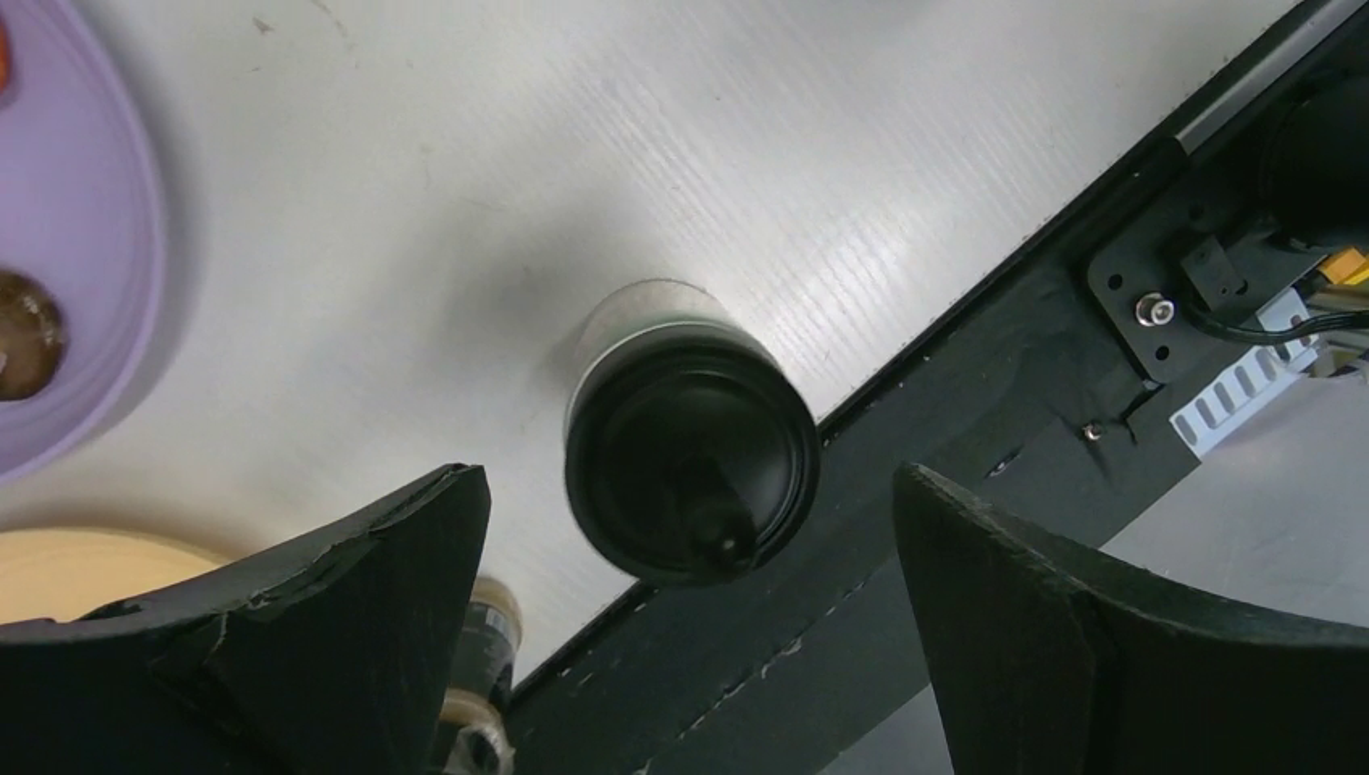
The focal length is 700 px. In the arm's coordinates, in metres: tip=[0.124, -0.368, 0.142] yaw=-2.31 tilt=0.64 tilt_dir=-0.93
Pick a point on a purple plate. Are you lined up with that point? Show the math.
Purple plate: pixel (83, 218)
Where the gripper would land, going straight down: (687, 479)
Offset right in the picture ≈ -0.184 m
Offset up in the picture ≈ 0.055 m
Picture right, in the arm's axes = (cos(yaw), sin(yaw)) = (cos(-2.31), sin(-2.31)) = (-0.674, -0.739)
Picture up, in the arm's axes = (-sin(yaw), cos(yaw)) = (0.739, -0.674)
Move = offset right * picture right + offset up * picture up = -0.184 * (-0.674, -0.739) + 0.055 * (0.739, -0.674) = (0.165, 0.099) m
Target = tip + move = (0.124, -0.368) + (0.165, 0.099) = (0.289, -0.269) m
Length of the move = sqrt(0.165^2 + 0.099^2) = 0.192 m
Lined up (within 0.02 m)? 0.192 >= 0.02, so no
